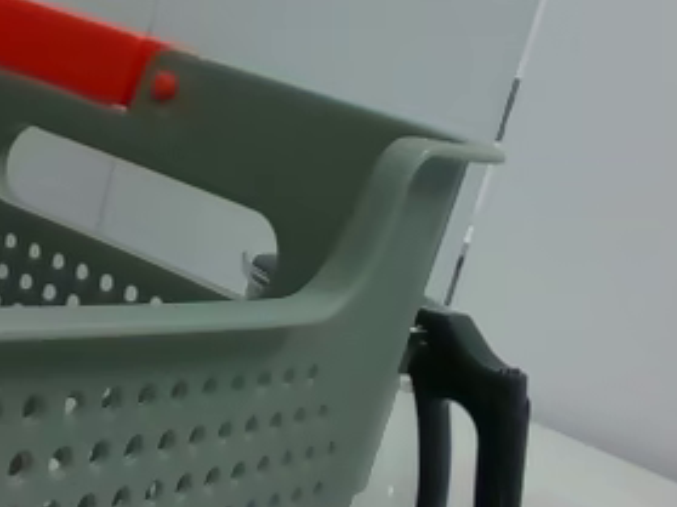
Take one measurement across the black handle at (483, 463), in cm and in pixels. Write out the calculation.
Actual size ≈ 3.8 cm
Opposite edges: (421, 462), (522, 465)
Size in the image = sqrt((522 - 421)^2 + (465 - 462)^2) = 101 px
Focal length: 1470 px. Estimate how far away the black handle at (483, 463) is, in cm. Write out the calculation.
Depth = focal length * actual size / size in the image = 1470 * 3.8 / 101 = 55.3 cm
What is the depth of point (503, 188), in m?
0.964
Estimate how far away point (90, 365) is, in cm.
25.0
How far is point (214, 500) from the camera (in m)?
0.301
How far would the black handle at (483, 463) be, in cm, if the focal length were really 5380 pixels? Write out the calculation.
Depth = focal length * actual size / size in the image = 5380 * 3.8 / 101 = 202.4 cm
